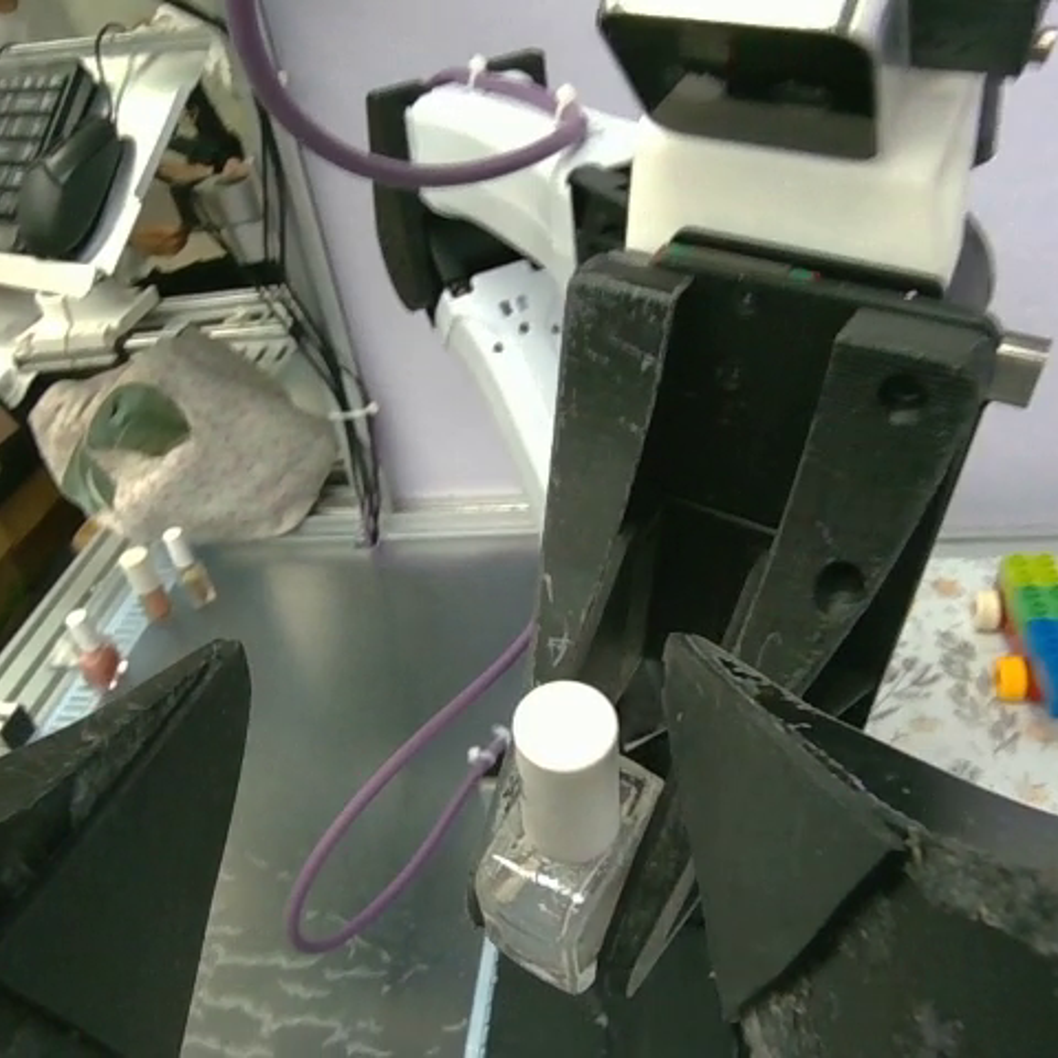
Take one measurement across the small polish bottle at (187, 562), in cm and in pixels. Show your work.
Physical size: about 7.1 cm
Edges: (172, 527), (205, 604)
Size in pixels = sqrt((205 - 172)^2 + (604 - 527)^2) = 84 px
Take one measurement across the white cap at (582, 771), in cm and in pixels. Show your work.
Physical size: about 1.4 cm
Edges: (520, 773), (617, 771)
Size in pixels = sqrt((617 - 520)^2 + (773 - 771)^2) = 97 px
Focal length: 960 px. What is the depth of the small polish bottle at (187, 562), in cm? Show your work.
Depth = focal length * physical size / size in pixels = 960 * 7.1 / 84 = 81.1 cm
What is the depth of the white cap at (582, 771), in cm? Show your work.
Depth = focal length * physical size / size in pixels = 960 * 1.4 / 97 = 13.9 cm
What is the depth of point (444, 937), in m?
0.522
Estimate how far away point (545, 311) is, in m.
0.511
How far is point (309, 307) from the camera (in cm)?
76.2
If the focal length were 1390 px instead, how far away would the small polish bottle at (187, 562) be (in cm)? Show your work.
Depth = focal length * physical size / size in pixels = 1390 * 7.1 / 84 = 117.5 cm
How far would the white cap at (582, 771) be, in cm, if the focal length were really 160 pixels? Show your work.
Depth = focal length * physical size / size in pixels = 160 * 1.4 / 97 = 2.3 cm
